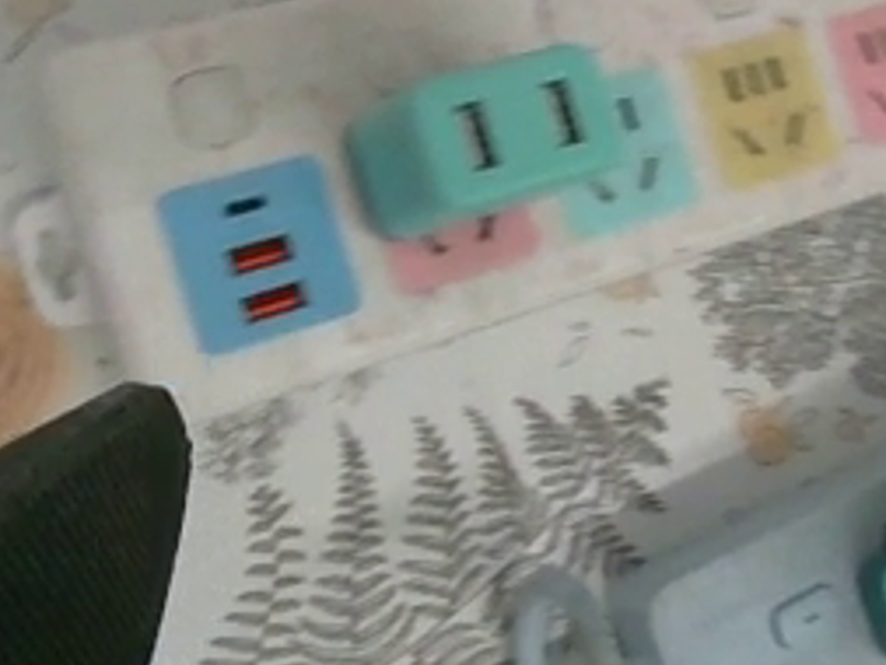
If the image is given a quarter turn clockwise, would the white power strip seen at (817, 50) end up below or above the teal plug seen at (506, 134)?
below
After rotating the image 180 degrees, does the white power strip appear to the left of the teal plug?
yes
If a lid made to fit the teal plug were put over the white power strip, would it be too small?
yes
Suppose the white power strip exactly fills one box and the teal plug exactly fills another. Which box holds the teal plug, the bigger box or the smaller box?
the smaller box
